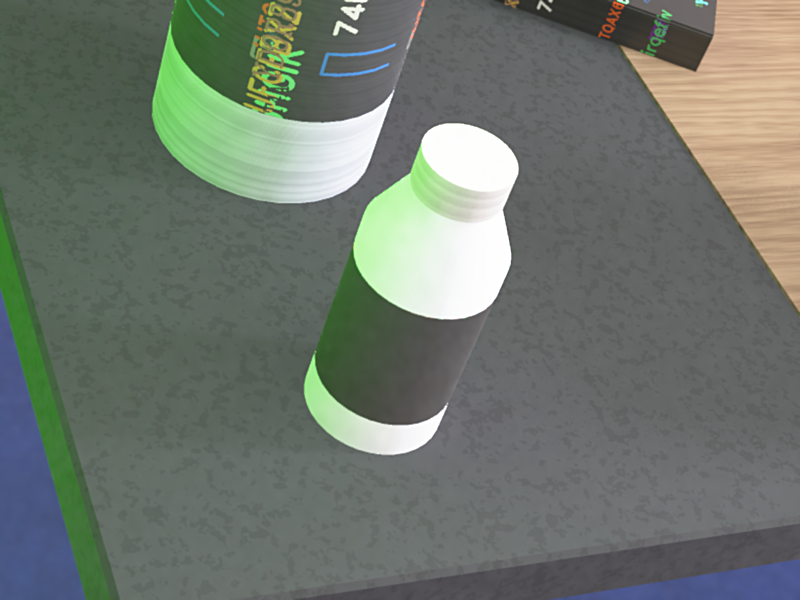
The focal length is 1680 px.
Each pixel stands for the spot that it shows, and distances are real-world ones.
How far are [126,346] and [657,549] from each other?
0.192m

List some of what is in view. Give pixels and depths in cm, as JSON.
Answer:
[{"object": "bottle", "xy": [414, 294], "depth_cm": 50.9}]

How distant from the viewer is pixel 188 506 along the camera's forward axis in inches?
20.55

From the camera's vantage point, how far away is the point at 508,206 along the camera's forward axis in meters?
0.671

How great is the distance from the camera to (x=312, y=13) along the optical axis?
22.58 inches

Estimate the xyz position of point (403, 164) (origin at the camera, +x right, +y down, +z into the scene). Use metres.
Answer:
(0.001, -0.054, 0.671)

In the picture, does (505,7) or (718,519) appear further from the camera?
(505,7)

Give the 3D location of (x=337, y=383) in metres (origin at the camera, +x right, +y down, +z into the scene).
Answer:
(-0.020, 0.027, 0.546)

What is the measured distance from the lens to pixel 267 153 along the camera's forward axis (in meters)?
0.616

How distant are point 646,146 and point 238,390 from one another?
9.83 inches

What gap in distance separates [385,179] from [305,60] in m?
0.087

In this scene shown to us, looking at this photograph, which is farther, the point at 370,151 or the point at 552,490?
the point at 370,151

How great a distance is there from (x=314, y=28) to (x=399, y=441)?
14.5 cm

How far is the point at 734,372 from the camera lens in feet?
2.094

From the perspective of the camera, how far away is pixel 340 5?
1.878 feet

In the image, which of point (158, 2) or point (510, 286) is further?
point (158, 2)

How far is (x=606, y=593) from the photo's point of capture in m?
1.689

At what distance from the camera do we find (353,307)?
1.730 ft
